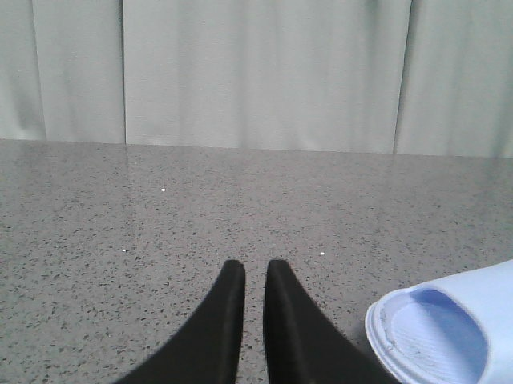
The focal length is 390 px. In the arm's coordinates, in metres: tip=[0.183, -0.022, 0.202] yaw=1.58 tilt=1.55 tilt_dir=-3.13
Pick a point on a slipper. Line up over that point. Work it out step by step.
Slipper: pixel (438, 331)
Going straight down, the gripper lands: below the image
Gap right in the image ≈ 0.111 m
Gap up in the image ≈ 0.083 m
Image right, in the arm's axes = (cos(yaw), sin(yaw)) = (cos(1.58), sin(1.58)) = (-0.009, 1.000)
Image up, in the arm's axes = (-sin(yaw), cos(yaw)) = (-1.000, -0.009)
Move = gap right × image right + gap up × image up = 0.111 × (-0.009, 1.000) + 0.083 × (-1.000, -0.009) = (-0.084, 0.110) m
Goal = tip + move = (0.183, -0.022) + (-0.084, 0.110) = (0.099, 0.088) m
Length of the move = √((-0.084)² + 0.110²) = 0.138 m
Lined up already (within 0.02 m)? 0.138 ≥ 0.02, so no
